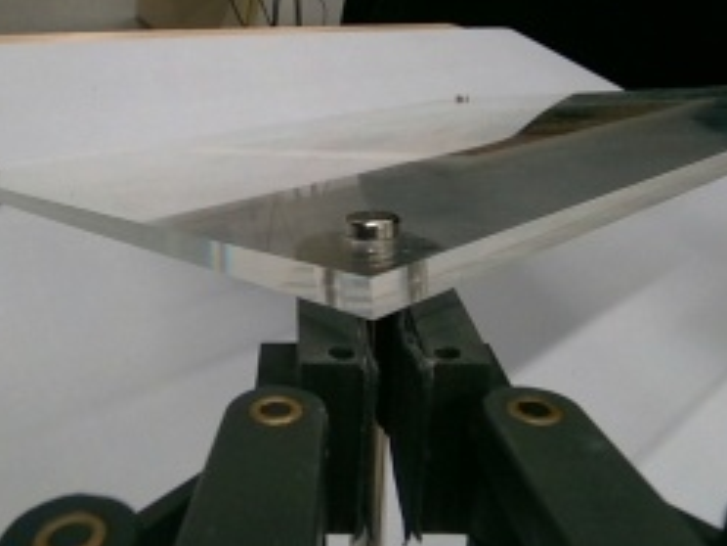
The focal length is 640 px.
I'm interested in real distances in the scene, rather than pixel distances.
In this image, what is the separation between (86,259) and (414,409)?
19.3 centimetres

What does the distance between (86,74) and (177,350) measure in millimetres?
214

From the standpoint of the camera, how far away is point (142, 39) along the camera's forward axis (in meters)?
0.405

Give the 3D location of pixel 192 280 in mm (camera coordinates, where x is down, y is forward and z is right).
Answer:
(3, 243, -67)

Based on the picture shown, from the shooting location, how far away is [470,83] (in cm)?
50.1

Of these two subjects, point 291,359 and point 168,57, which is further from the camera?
point 168,57

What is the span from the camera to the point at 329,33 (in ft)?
1.664

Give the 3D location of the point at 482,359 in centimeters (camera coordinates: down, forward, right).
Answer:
(1.0, 7.9, 1.4)

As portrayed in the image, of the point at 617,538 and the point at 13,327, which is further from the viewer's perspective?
the point at 13,327

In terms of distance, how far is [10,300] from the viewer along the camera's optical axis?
8.20 inches

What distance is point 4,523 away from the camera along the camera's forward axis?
0.153 m

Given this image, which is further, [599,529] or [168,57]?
[168,57]

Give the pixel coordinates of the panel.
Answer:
(502, 171)

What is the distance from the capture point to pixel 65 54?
359 millimetres

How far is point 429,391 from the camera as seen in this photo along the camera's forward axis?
0.253ft

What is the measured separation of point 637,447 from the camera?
241 millimetres

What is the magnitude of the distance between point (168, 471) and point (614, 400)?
0.173 metres

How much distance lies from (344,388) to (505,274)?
0.775ft
